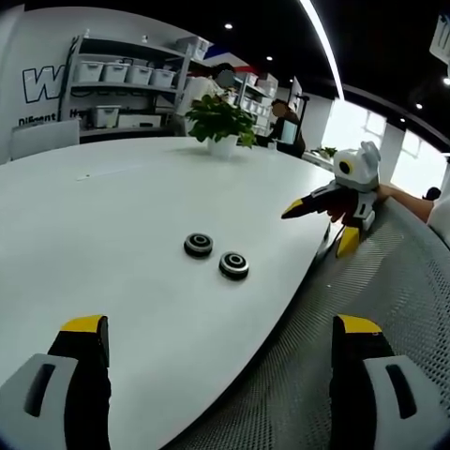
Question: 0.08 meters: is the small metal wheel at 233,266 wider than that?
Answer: no

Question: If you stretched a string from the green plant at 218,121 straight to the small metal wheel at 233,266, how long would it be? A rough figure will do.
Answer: The distance is about 77 centimeters.

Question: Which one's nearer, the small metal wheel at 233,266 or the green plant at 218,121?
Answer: Closer: the small metal wheel

